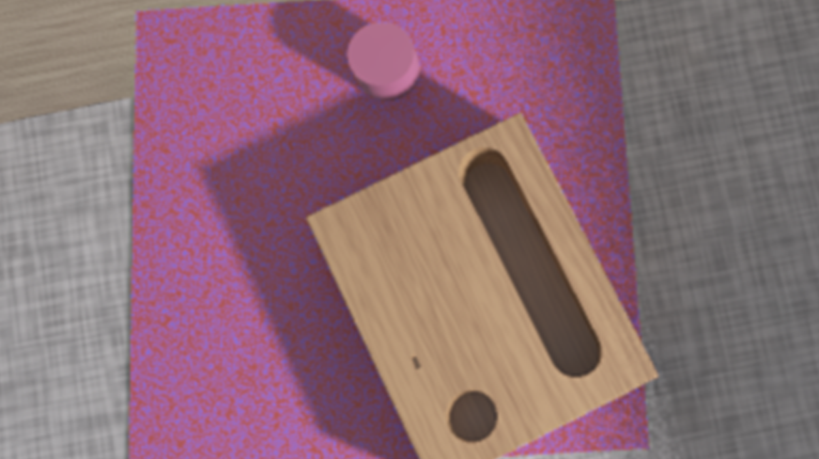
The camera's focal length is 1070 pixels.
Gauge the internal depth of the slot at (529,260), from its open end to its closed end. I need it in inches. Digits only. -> 2
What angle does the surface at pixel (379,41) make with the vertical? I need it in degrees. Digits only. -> 90
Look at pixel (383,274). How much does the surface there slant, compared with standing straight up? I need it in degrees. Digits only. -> 90
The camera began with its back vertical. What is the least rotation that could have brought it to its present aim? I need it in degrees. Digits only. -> 78
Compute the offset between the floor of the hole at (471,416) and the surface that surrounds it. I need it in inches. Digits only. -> 1
